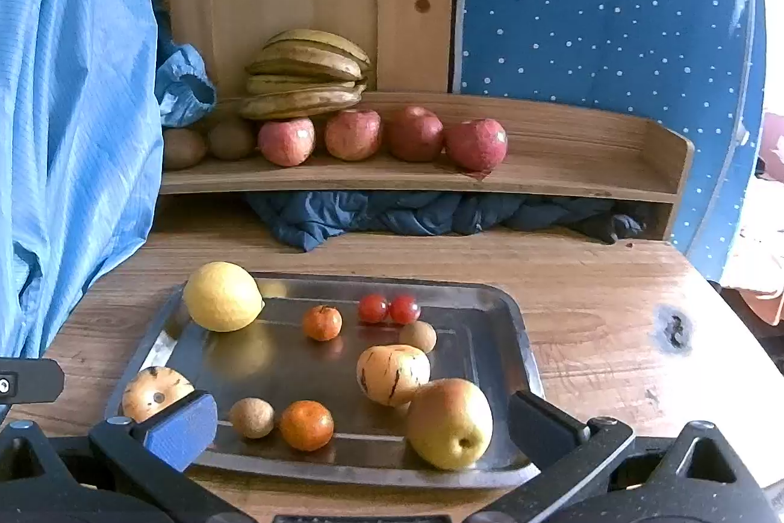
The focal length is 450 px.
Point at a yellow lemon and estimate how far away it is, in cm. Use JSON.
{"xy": [223, 297], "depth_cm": 33.5}
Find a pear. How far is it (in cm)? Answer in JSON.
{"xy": [450, 423], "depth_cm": 23.6}
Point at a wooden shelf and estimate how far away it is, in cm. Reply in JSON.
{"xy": [568, 172], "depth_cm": 49.8}
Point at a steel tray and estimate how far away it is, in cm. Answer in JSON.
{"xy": [513, 329], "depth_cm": 35.4}
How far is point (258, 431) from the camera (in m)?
0.268
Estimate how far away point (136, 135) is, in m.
0.410
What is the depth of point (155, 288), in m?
0.416
